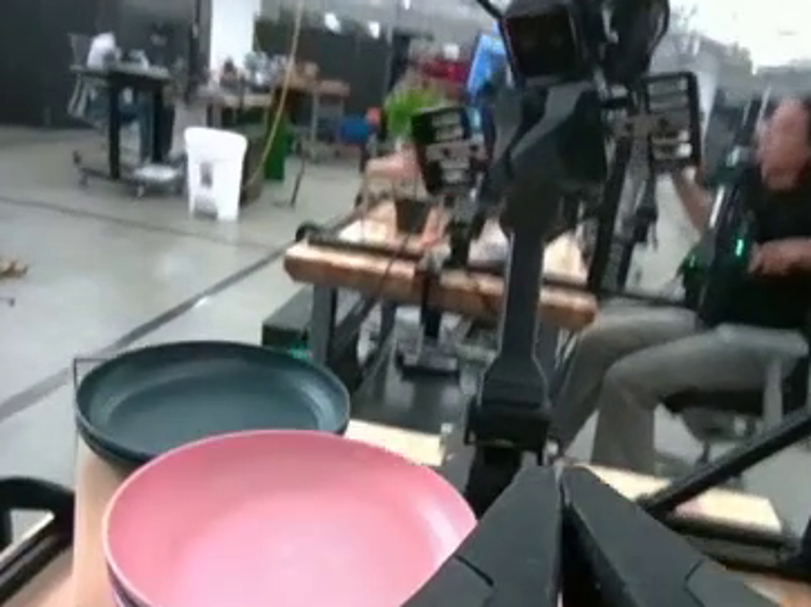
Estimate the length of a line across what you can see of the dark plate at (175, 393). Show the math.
Actual size ≈ 19.7 cm
Opposite edges: (76, 418), (330, 374)
Size in pixels = sqrt((330 - 76)^2 + (418 - 374)^2) = 258 px
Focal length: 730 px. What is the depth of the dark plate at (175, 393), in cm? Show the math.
Distance = focal length * actual size / size in pixels = 730 * 19.7 / 258 = 55.7 cm
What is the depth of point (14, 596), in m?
0.582
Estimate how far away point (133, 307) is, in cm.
356.0
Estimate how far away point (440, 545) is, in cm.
44.0
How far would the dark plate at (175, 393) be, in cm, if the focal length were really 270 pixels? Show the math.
Distance = focal length * actual size / size in pixels = 270 * 19.7 / 258 = 20.6 cm
